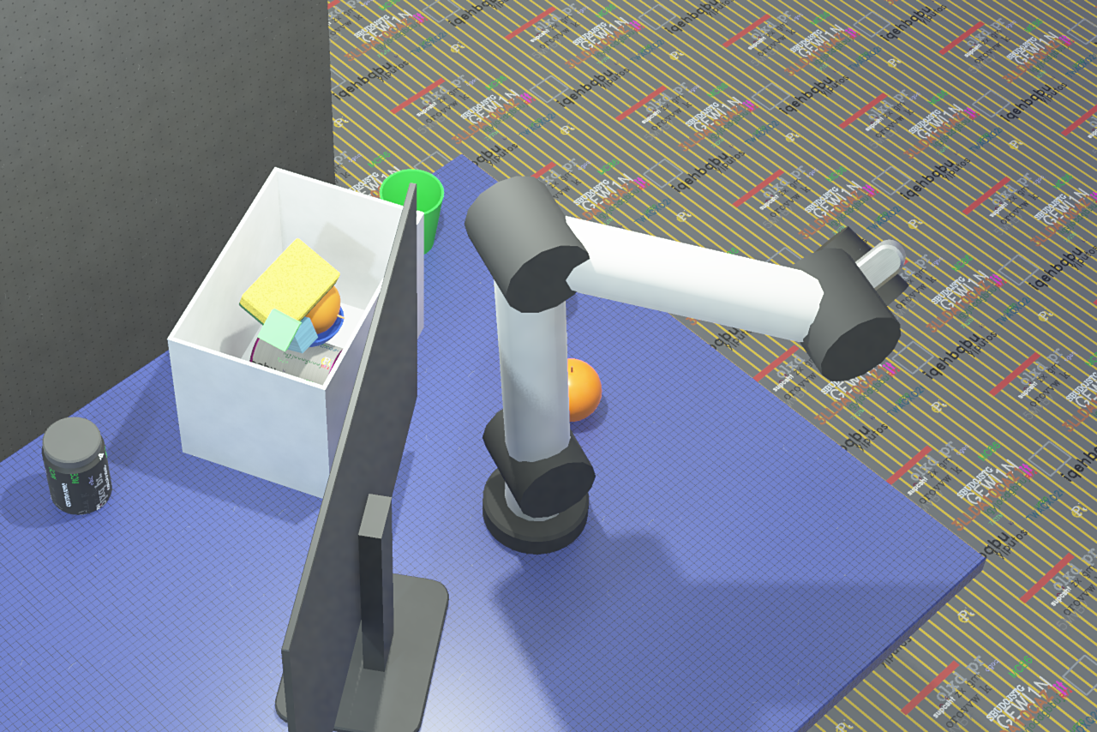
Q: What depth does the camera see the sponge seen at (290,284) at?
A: 2.82 m.
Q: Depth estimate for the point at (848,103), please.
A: 4.64 m.
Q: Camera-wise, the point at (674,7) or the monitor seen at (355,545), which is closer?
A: The monitor seen at (355,545).
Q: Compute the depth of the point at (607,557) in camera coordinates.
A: 2.81 m.
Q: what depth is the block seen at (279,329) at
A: 2.76 m.
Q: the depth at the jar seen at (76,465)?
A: 2.74 m.
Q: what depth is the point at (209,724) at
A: 2.64 m.
